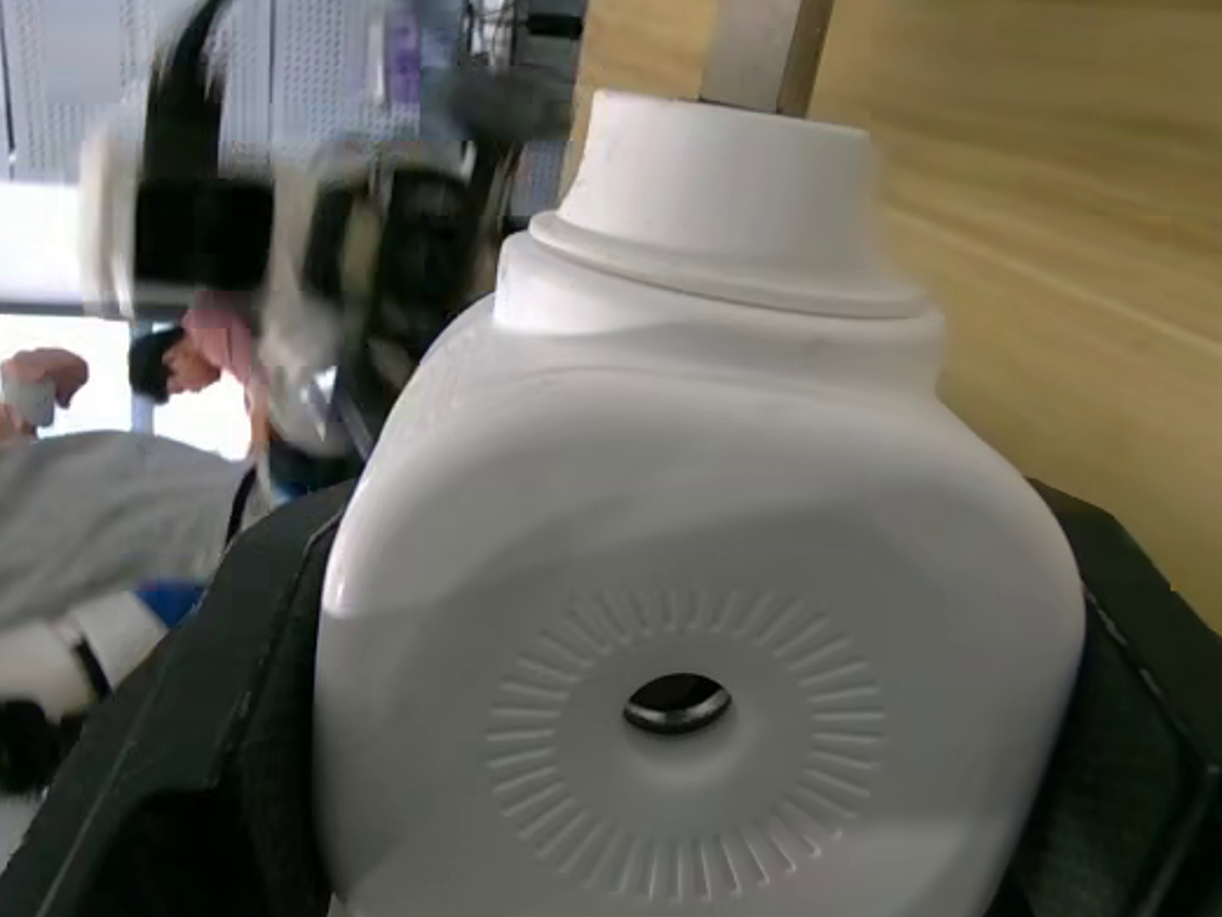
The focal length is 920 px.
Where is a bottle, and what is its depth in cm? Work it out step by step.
Pixel: (697, 655)
Edges: (341, 528), (1056, 528)
Size in the image = 1056 - 341 = 715 px
True size ≈ 5.1 cm
Distance = focal length · true size / size in the image = 920 · 5.1 / 715 = 6.6 cm
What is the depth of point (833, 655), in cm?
6.6
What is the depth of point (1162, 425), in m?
0.253
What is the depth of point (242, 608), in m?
0.070
